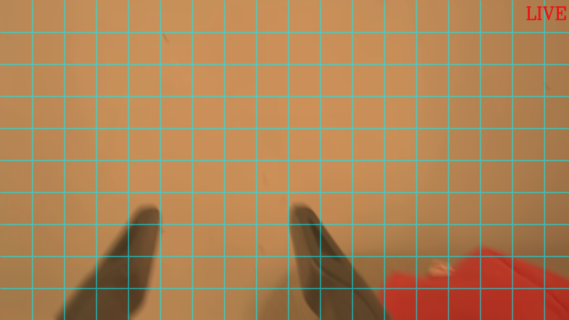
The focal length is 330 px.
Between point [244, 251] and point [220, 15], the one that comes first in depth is point [220, 15].
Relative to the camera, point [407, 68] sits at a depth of 50 cm.
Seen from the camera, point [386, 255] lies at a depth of 45 cm.
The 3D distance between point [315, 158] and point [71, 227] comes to 43 cm.
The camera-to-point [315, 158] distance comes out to 53 cm.
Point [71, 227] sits 51 cm from the camera.
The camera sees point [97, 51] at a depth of 45 cm.
